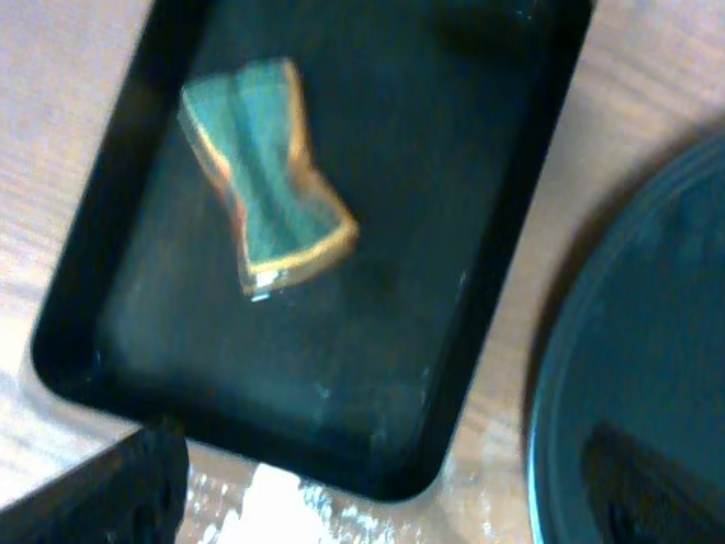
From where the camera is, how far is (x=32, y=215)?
0.845 feet

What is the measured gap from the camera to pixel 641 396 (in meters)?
0.251

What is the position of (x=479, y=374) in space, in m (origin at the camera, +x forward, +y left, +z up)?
(0.255, -0.062, -0.054)

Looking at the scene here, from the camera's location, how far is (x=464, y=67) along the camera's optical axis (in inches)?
10.02

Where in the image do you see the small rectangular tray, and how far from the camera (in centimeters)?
(497, 272), 22.9 centimeters

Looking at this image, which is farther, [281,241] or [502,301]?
[502,301]

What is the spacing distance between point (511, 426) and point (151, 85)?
24.5cm

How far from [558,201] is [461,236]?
5.6 cm

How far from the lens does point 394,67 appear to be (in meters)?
0.255

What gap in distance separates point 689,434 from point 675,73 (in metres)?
0.195

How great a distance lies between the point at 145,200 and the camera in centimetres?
25.3

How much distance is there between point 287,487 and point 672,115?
0.285 meters

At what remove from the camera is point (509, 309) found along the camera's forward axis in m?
0.256

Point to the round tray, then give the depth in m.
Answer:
(715, 333), 0.251 m

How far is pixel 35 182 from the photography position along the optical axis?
258 millimetres

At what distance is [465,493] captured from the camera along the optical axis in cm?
25.5

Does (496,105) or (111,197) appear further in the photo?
(496,105)

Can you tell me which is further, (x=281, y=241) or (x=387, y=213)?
(x=387, y=213)

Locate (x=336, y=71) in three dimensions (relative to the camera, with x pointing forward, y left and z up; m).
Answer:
(0.255, 0.013, 0.104)
